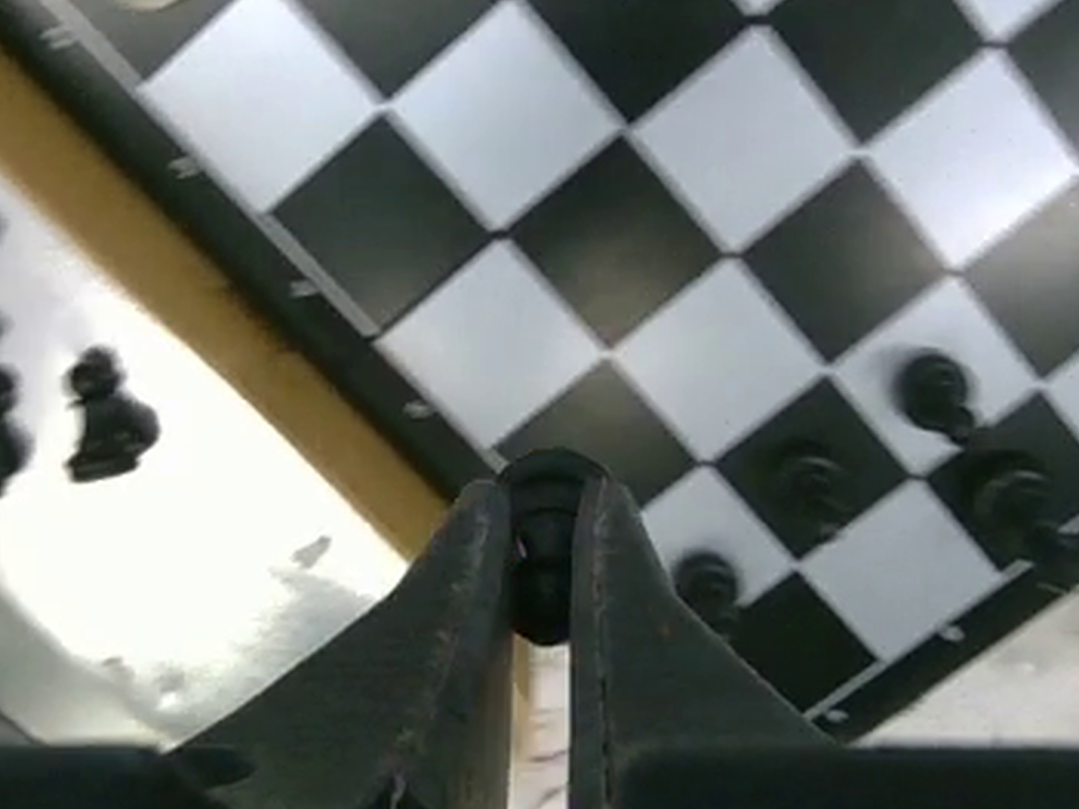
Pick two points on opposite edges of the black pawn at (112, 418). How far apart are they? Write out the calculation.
Real span ≈ 2.6 cm
Opposite edges: (110, 351), (114, 474)
Span in pixels = √((114 − 110)² + (474 − 351)²) = 123 px
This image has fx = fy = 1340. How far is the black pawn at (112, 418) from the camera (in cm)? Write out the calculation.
Distance from the camera = focal length × real span ÷ span in pixels = 1340 × 2.6 ÷ 123 = 28.3 cm
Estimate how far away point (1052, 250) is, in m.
0.26
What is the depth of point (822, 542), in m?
0.28
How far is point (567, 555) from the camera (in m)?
0.13
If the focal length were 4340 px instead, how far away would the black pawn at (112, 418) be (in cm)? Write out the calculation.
Distance from the camera = focal length × real span ÷ span in pixels = 4340 × 2.6 ÷ 123 = 91.7 cm
